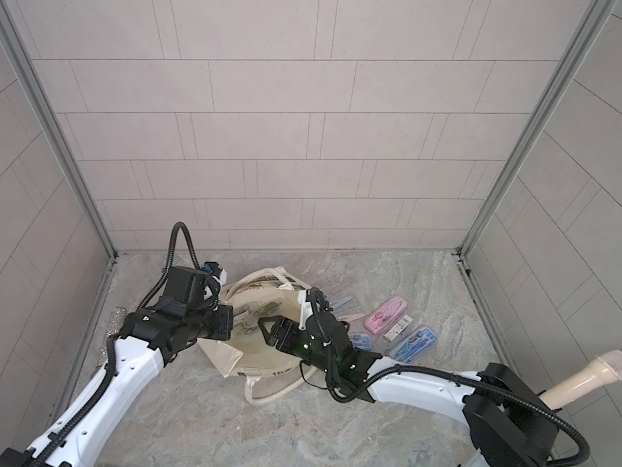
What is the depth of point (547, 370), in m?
0.90
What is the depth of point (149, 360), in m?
0.50
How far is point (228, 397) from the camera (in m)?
0.90
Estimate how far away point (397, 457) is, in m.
0.82
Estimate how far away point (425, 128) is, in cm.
93.5
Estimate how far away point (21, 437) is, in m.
0.41
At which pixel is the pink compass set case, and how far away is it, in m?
(376, 324), 1.023 m
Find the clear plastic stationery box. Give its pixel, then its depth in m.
(403, 323), 1.013 m
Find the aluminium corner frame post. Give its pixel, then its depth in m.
(602, 3), 0.721 m
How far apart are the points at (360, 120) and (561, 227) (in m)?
0.53
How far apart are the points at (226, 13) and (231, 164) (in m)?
0.34
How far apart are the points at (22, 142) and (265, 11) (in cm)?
60.3
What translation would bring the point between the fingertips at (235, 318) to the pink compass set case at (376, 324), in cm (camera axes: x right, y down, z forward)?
36.6, 4.1, 23.2
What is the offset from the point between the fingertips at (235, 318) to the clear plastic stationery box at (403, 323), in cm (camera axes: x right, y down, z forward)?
43.6, 3.5, 22.2
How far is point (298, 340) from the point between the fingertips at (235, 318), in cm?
14.8
